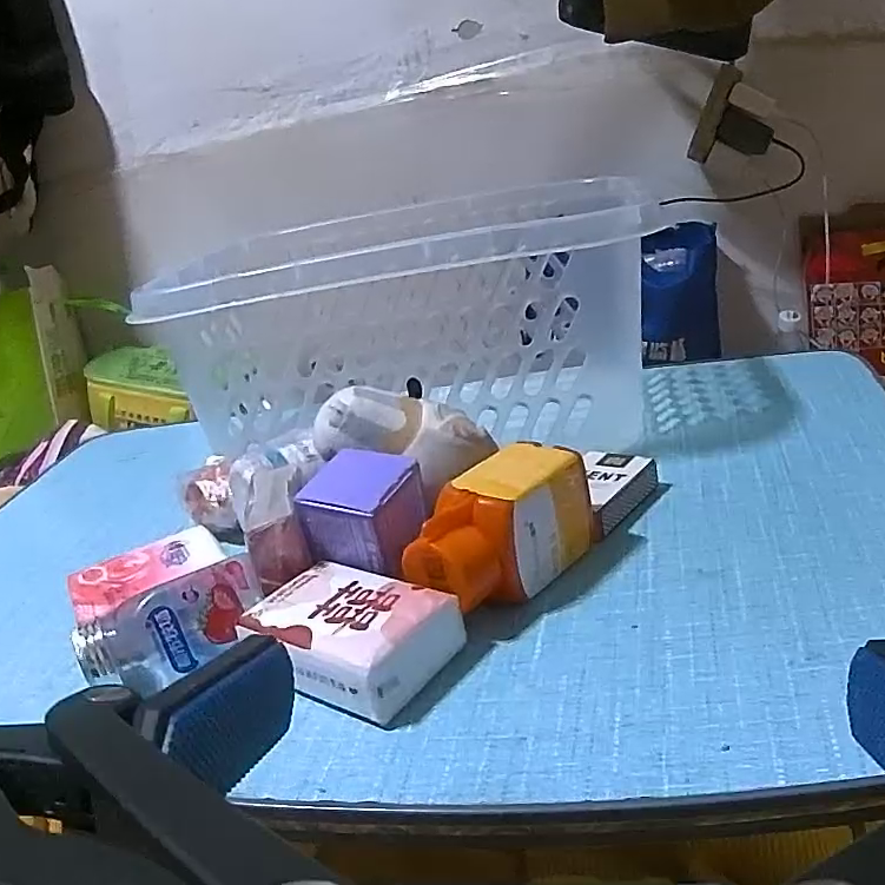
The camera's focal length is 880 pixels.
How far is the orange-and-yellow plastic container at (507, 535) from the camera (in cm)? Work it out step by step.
Real span ≈ 5.5 cm
Edge pixels: (463, 472), (542, 591)
Span in pixels = √((542 − 463)² + (591 − 472)²) = 143 px
Depth = focal length × real span ÷ span in pixels = 880 × 5.5 ÷ 143 = 33.8 cm
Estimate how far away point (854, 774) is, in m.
0.230
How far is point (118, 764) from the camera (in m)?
0.072
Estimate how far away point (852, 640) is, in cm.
28.9
